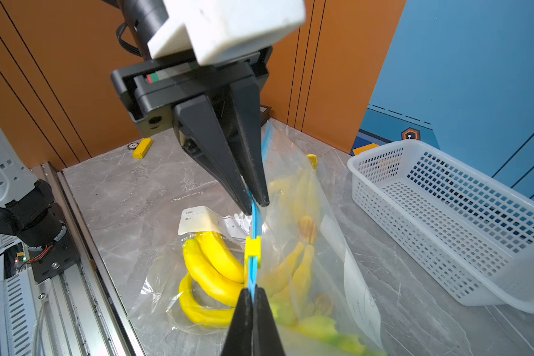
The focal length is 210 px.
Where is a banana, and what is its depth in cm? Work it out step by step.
Position in the image: (213, 246)
Edges: (202, 232), (240, 282)
Apparent size = sqrt((240 - 202)^2 + (282 - 232)^2) = 63 px
Real size ≈ 10.1 cm
Depth = focal length * real size / apparent size = 210 * 10.1 / 63 = 33.7 cm
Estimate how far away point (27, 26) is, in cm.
49.9
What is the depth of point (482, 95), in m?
0.449
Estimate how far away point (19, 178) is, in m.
0.350
